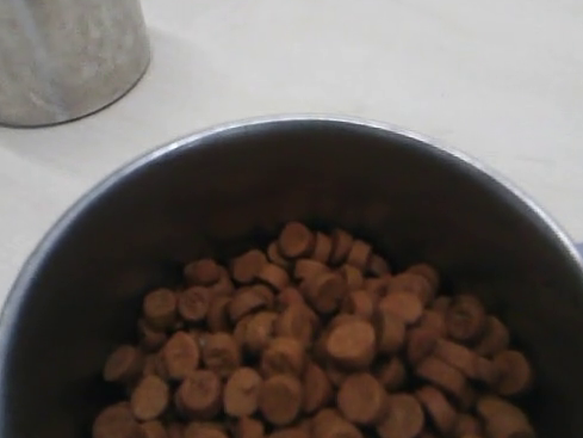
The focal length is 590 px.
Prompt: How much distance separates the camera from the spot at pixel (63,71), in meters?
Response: ~0.211 meters

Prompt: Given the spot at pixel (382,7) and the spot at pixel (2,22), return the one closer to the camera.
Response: the spot at pixel (2,22)

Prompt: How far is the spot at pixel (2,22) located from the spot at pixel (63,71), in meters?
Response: ~0.026 meters

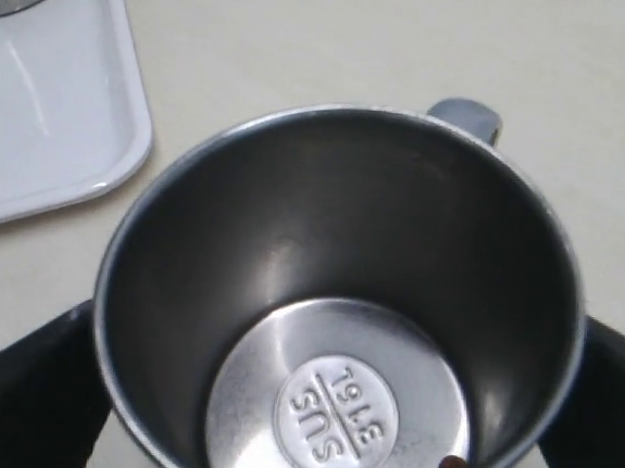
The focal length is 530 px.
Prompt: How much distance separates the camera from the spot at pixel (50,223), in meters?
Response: ~0.206 meters

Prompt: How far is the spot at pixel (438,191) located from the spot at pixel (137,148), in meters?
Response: ~0.141 meters

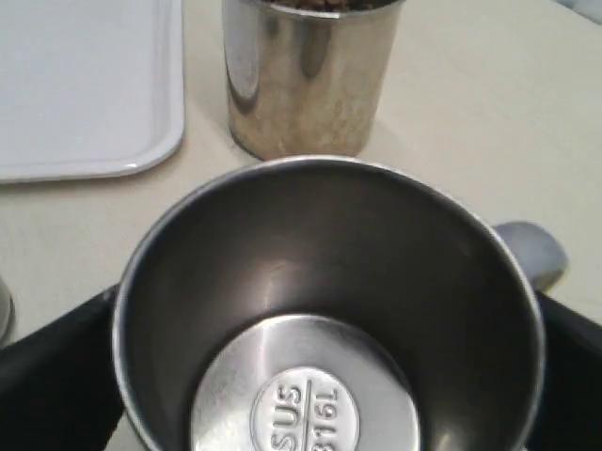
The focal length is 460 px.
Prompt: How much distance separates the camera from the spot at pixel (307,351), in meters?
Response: ~0.126 meters

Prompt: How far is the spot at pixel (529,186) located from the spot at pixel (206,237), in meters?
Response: ~0.192 meters

